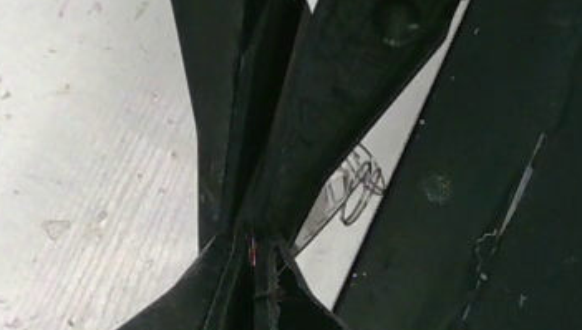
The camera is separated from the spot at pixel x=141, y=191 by 0.37 meters.
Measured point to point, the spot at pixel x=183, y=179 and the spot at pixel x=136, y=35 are 0.08 meters apart.
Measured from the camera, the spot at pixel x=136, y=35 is 0.38 meters away.
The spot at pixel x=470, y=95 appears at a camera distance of 0.38 meters.
